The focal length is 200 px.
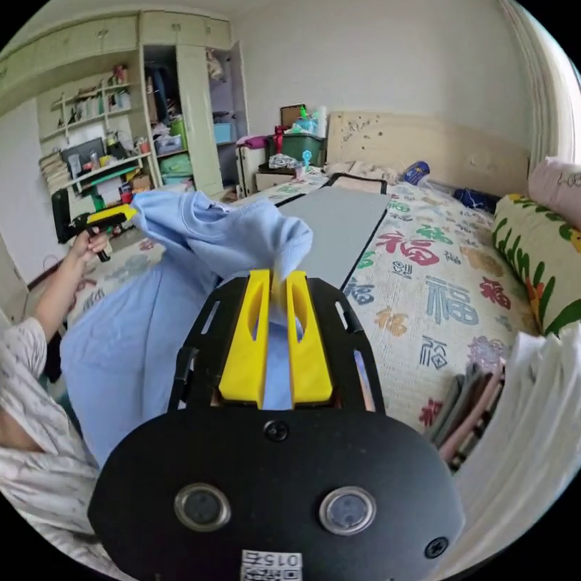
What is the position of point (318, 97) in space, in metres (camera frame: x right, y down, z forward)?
(0.412, -2.501, 1.885)

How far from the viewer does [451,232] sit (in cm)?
84.8

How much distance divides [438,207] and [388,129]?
1355 millimetres

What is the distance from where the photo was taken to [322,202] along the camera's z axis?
1138mm

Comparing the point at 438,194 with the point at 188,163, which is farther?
the point at 188,163

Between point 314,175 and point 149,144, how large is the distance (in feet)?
7.302

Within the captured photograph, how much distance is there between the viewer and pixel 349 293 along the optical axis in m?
0.522

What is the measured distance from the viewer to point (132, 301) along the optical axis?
0.486 m

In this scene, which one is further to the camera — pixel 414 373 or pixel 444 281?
pixel 444 281

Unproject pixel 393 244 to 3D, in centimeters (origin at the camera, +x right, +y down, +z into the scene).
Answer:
(40.5, -17.4, 72.5)

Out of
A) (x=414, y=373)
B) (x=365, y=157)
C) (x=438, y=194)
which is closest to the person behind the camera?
(x=414, y=373)

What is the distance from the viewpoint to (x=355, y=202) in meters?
1.145

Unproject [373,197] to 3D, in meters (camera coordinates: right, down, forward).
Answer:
(0.596, -0.642, 1.262)

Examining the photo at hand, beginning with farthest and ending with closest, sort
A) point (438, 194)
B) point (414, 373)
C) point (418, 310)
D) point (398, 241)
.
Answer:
point (438, 194) > point (398, 241) > point (418, 310) > point (414, 373)

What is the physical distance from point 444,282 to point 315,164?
89.61 inches

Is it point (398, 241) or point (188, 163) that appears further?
point (188, 163)

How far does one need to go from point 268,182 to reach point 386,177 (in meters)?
1.359

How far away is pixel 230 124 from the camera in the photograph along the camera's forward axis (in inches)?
103.86

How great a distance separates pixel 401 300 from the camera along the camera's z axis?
1.640 feet

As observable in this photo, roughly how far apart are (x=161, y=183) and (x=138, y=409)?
9.633ft

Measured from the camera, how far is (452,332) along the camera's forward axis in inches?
16.10

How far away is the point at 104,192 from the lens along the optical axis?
5.841 feet

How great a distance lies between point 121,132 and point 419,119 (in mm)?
3951
